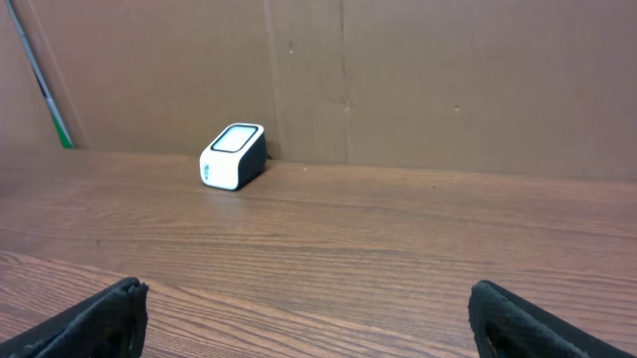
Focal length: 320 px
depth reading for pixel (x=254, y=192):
57.1 cm
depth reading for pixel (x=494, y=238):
40.5 cm
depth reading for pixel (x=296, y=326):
30.7 cm
